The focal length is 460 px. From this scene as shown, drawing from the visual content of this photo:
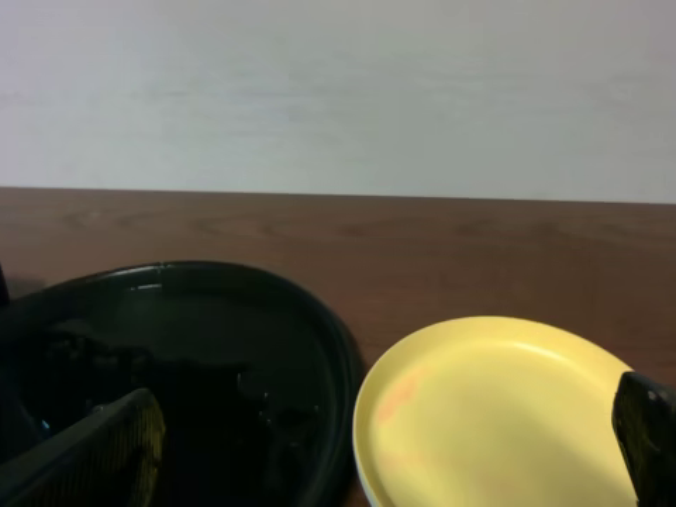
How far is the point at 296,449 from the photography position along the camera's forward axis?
0.28 m

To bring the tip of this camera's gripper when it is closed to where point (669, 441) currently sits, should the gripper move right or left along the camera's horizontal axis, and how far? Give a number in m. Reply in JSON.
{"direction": "right", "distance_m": 0.049}

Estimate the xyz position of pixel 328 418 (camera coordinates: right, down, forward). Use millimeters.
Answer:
(-5, 108, 299)

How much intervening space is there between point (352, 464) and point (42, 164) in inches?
27.62

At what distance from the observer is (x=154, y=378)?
1.153ft

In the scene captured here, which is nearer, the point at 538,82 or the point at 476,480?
the point at 476,480

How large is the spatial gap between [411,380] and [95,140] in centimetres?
60.5

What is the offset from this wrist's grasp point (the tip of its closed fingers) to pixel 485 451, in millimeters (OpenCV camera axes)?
(81, 84, 172)

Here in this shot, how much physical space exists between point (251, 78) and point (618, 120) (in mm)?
447

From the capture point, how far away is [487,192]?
0.58 metres

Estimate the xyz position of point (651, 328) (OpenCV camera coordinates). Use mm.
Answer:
(256, 62, 352)

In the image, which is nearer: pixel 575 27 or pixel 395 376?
pixel 395 376

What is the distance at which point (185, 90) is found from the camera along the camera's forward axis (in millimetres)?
612

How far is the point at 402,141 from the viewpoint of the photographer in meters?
0.57

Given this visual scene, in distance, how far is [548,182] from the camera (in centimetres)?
56.1

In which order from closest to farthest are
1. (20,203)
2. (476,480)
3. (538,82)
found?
(476,480) < (538,82) < (20,203)

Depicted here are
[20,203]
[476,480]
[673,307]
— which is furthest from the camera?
[20,203]

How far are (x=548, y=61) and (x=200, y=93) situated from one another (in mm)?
429

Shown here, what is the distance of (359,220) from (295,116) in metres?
0.16

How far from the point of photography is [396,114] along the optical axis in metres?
0.56

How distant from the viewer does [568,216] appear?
53.2 centimetres

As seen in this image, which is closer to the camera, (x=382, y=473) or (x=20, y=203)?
(x=382, y=473)

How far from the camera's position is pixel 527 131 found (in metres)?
0.54

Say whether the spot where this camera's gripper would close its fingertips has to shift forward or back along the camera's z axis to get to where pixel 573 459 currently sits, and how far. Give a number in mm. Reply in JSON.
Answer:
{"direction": "forward", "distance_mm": 160}

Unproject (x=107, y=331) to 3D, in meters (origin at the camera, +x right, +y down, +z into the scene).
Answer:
(-0.195, 0.067, 0.405)

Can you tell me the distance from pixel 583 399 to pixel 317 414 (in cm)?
17.7

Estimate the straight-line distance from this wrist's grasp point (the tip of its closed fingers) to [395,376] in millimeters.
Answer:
221
